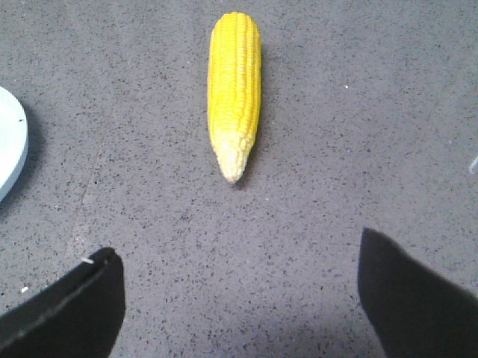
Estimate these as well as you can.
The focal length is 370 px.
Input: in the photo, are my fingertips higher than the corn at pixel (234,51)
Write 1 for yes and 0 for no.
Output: 0.
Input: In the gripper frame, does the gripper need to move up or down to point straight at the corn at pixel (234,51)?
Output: Move the gripper up.
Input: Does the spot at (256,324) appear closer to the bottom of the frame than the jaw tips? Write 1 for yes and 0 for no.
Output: 1.
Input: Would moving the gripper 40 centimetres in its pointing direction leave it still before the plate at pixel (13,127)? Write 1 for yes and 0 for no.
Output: 0
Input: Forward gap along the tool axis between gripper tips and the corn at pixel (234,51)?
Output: That'd be 24.9 centimetres.
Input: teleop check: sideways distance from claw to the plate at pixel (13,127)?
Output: I'd say 20.3 centimetres to the left.
